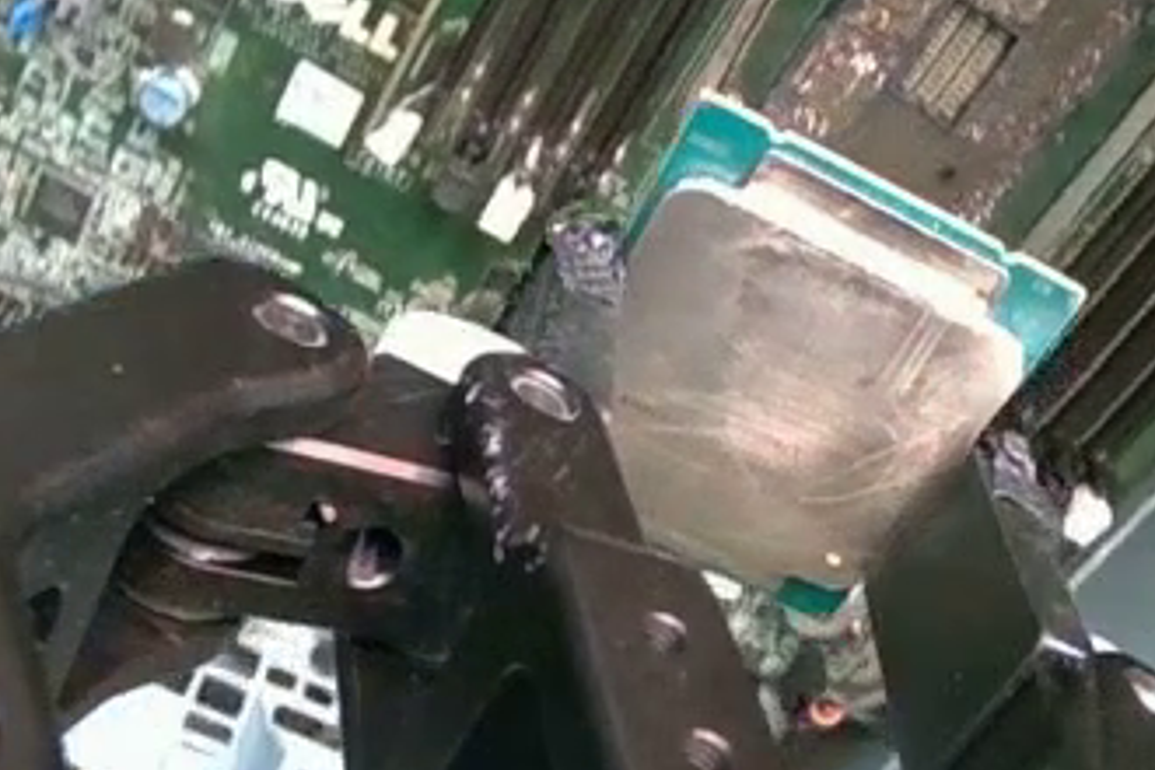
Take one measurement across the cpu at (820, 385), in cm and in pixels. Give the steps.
Actual size: about 4.1 cm
Edge pixels: (620, 279), (957, 458)
Apparent size = sqrt((957 - 620)^2 + (458 - 279)^2) = 382 px
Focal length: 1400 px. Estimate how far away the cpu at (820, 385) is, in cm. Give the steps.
Distance from the camera = focal length * actual size / apparent size = 1400 * 4.1 / 382 = 15.0 cm
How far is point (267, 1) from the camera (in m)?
0.247
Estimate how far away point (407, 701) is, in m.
0.106
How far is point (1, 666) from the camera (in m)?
0.065
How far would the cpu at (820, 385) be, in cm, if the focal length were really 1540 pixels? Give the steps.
Distance from the camera = focal length * actual size / apparent size = 1540 * 4.1 / 382 = 16.5 cm
